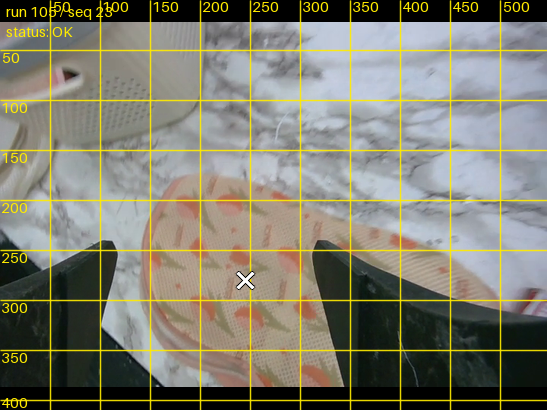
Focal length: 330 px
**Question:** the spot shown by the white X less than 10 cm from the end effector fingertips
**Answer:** No

